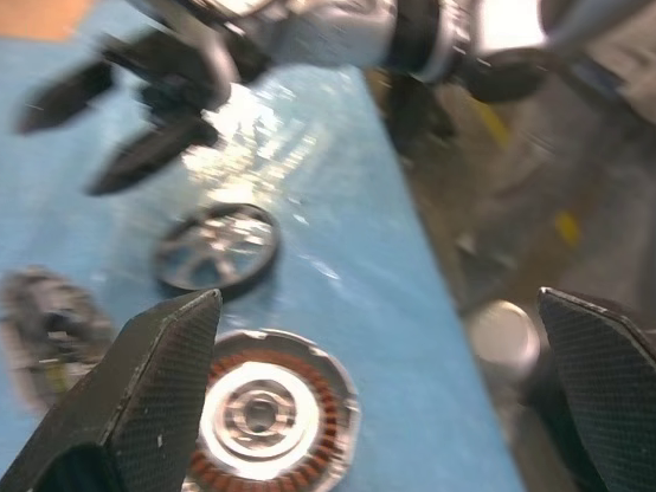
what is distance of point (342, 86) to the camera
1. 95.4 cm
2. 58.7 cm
2
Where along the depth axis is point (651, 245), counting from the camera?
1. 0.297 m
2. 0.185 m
1
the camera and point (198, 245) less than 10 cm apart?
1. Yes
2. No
2
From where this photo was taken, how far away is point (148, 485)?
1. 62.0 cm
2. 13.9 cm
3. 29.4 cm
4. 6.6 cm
4
